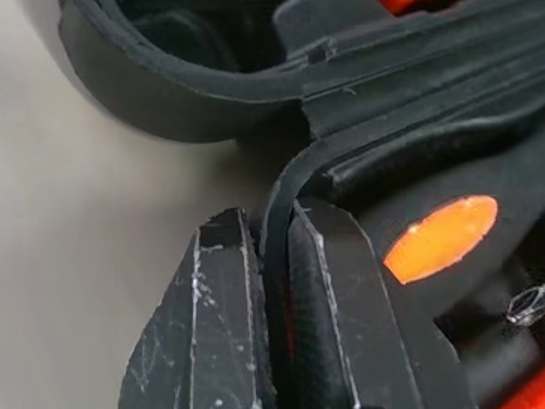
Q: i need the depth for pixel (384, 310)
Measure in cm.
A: 6.9 cm
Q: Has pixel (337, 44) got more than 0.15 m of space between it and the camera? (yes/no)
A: no
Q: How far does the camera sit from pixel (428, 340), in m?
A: 0.067 m
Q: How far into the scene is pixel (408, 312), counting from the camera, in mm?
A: 69 mm
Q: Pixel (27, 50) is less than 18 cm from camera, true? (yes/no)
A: yes
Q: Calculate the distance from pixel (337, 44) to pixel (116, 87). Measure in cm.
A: 4.1 cm
